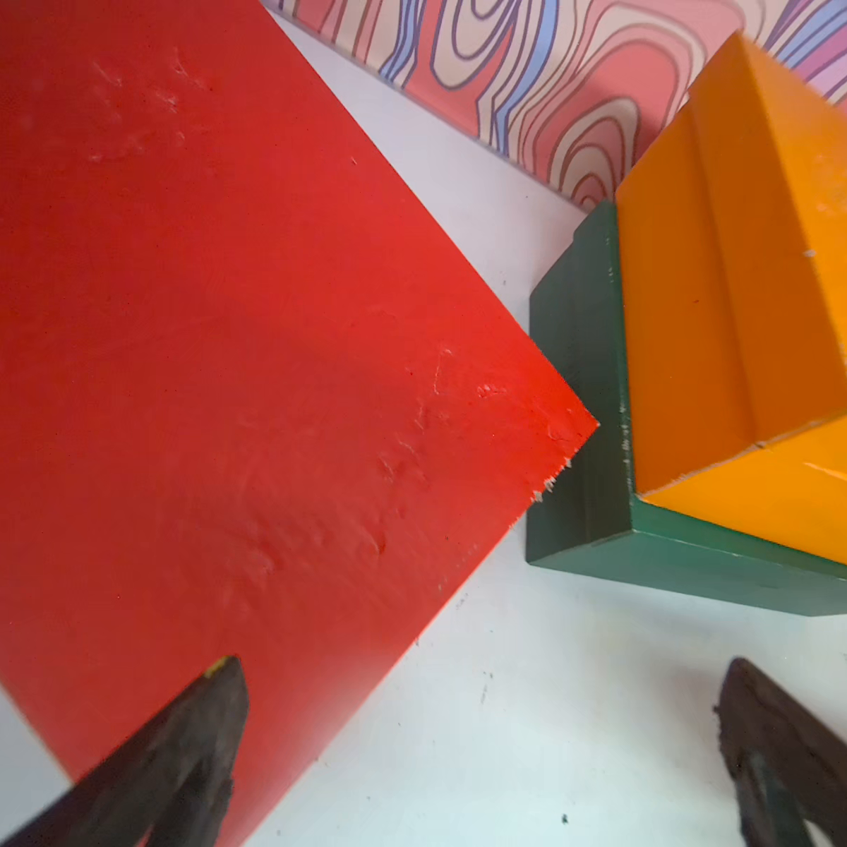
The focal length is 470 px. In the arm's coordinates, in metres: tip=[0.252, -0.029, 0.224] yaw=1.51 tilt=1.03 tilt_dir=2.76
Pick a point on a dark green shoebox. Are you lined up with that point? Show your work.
Dark green shoebox: at (596, 533)
Going straight down, the gripper lands at: (349, 684)
Gap right in the picture ≈ 0.145 m
Gap up in the picture ≈ 0.073 m
Picture right, in the arm's axes = (cos(yaw), sin(yaw)) = (cos(1.51), sin(1.51)) = (0.061, 0.998)
Picture up, in the arm's axes = (-sin(yaw), cos(yaw)) = (-0.998, 0.061)
Move = gap right × picture right + gap up × picture up = 0.145 × (0.061, 0.998) + 0.073 × (-0.998, 0.061) = (-0.064, 0.149) m
Target = tip + move = (0.252, -0.029) + (-0.064, 0.149) = (0.188, 0.120) m
Distance to move = √((-0.064)² + 0.149²) = 0.162 m
Lined up (within 0.02 m)? 0.162 ≥ 0.02, so no
